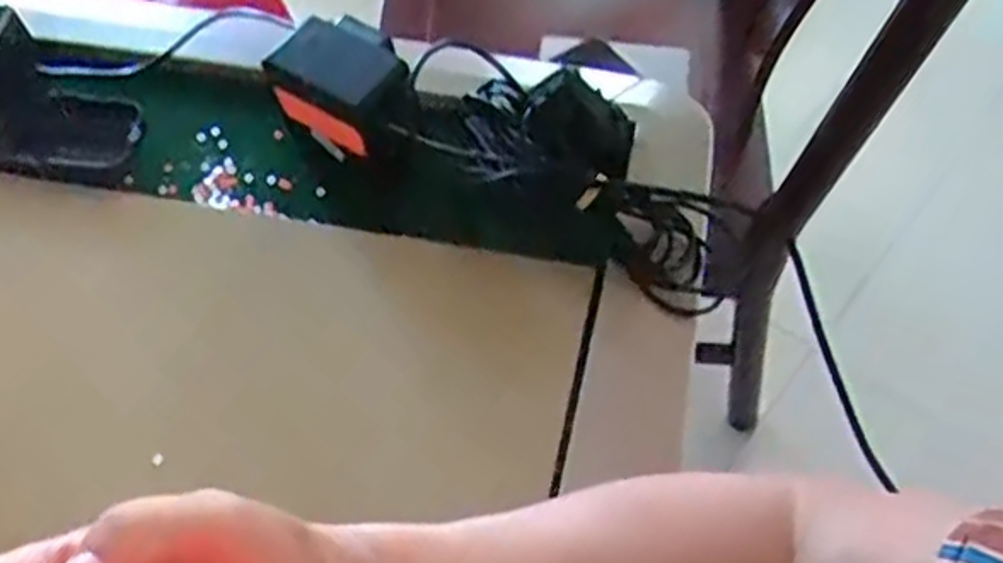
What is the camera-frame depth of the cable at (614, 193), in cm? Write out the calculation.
Edge pixels: (410, 82), (725, 297)
True size across the view ~ 21.4 cm
Size in the image = sqrt((725 - 410)**2 + (297 - 82)**2) = 381 px
Focal length ~ 960 px
Depth = focal length * true size / size in the image = 960 * 21.4 / 381 = 53.9 cm
